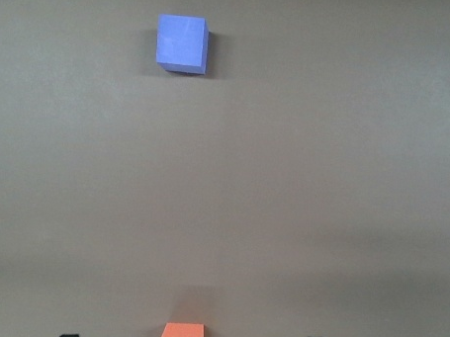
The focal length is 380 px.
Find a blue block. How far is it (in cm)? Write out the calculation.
Location: (183, 35)
Endpoints: (157, 42), (206, 46)
Size in the image = √((206 - 157)² + (46 - 42)²) = 49 px
True size ≈ 6.4 cm
Depth = focal length × true size / size in the image = 380 × 6.4 / 49 = 49.6 cm
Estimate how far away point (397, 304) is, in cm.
60.3
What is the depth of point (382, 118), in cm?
55.5
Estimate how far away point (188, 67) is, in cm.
50.9
